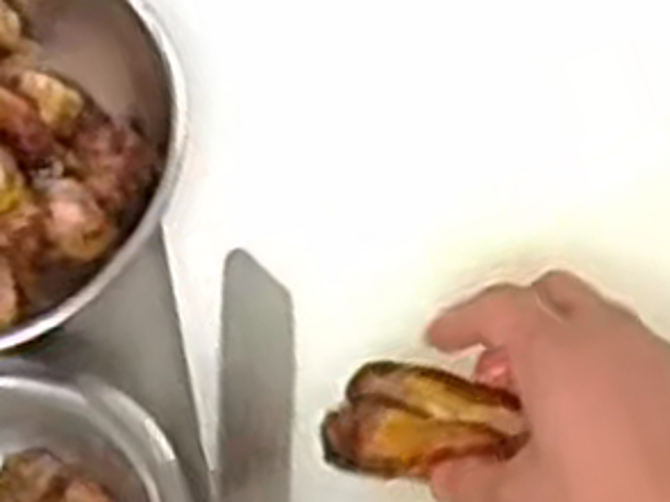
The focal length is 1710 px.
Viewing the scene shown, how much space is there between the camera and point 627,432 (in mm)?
549

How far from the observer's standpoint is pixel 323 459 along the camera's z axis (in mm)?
648

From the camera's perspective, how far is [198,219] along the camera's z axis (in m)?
0.688

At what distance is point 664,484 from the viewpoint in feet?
1.764

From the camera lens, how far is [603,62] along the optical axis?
697mm

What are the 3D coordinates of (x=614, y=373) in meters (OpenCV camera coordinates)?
(0.094, 0.042, 0.572)

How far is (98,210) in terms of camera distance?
2.271ft

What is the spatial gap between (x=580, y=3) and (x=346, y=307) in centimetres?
16.8

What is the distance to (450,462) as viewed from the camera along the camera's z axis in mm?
632

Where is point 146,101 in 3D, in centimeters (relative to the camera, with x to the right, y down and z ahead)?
(-7.5, -6.0, 70.3)

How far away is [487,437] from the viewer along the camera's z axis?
2.063 ft

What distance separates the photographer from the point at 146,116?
0.702 meters

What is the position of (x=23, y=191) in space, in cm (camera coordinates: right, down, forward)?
(-12.0, -2.4, 69.1)
